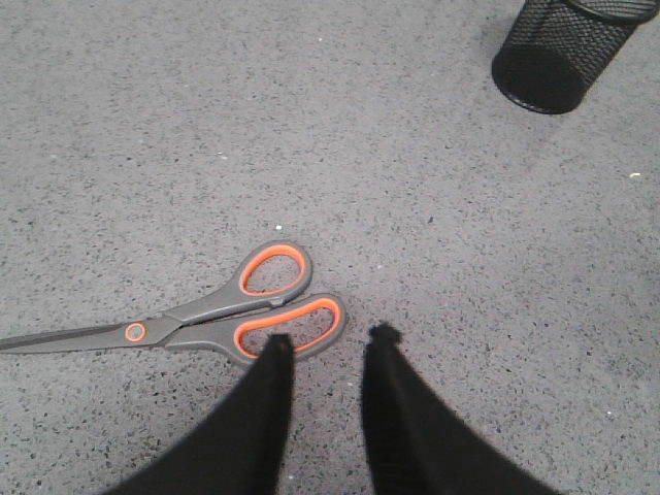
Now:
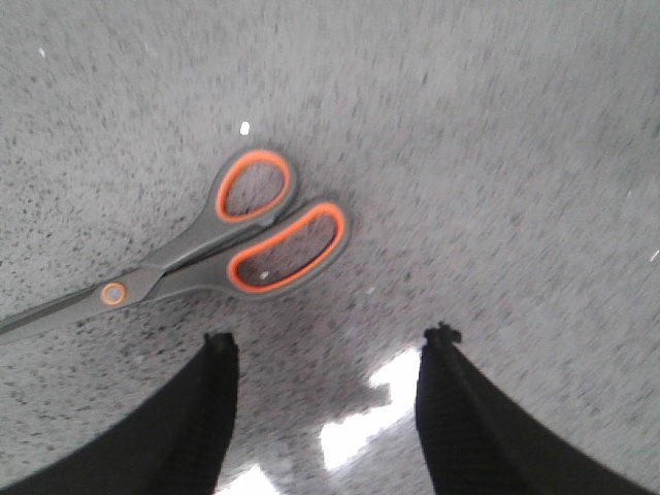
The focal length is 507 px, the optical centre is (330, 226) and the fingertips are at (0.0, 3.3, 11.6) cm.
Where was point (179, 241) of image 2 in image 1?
[201, 302]
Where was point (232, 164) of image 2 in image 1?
[261, 251]
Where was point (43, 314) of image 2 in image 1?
[72, 336]
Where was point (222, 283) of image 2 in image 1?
[226, 344]
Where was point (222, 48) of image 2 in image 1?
[276, 167]
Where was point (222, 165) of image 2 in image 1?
[252, 250]
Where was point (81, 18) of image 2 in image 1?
[178, 124]
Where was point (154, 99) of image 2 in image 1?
[214, 191]
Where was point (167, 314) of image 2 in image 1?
[172, 362]
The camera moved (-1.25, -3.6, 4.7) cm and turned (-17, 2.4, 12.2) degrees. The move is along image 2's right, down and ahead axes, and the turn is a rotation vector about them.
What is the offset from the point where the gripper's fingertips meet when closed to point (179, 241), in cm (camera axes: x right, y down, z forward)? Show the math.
Match in image 1: (201, 302)
Lens distortion: small
Corrected for the turn = (201, 302) rotated by (17, -2.4, -12.2) degrees = (182, 180)
Parallax in y = 180 - 241 = -61 px
Pixels from centre = 180 - 226 = -46 px
Depth = (focal length * move down - pixels from centre * move ahead) / parallax = (507 * (-3.6) - (-46) * 4.7) / (-61) = (-1825.2 - (-216.2)) / (-61) = -1609 / (-61) = 26.4 cm
Right of the camera = (x - centre x) * depth / focal length = (179 - 330) * 26.4 / 507 = -7.9 cm
Down from the camera = (y - centre y) * depth / focal length = (241 - 226) * 26.4 / 507 = 0.8 cm
From the fingertips = (right, down, depth) - fingertips = (-7.9, 0.8, 26.4) - (0.0, 3.3, 11.6) = (-7.9, -2.5, 14.8) cm
Between the fingers? no
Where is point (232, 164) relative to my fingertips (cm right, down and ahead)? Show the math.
Match in image 1: (261, 251)
Lens distortion: small
Corrected for the turn = (261, 251) rotated by (17, -2.4, -12.2) degrees = (228, 116)
Parallax in y = 116 - 164 = -48 px
Pixels from centre = 116 - 226 = -110 px
Depth = (focal length * move down - pixels from centre * move ahead) / parallax = (507 * (-3.6) - (-110) * 4.7) / (-48) = (-1825.2 - (-517)) / (-48) = -1308.2 / (-48) = 27.3 cm
Right of the camera = (x - centre x) * depth / focal length = (232 - 330) * 27.3 / 507 = -5.3 cm
Down from the camera = (y - centre y) * depth / focal length = (164 - 226) * 27.3 / 507 = -3.3 cm
From the fingertips = (right, down, depth) - fingertips = (-5.3, -3.3, 27.3) - (0.0, 3.3, 11.6) = (-5.3, -6.6, 15.7) cm
Between the fingers? no
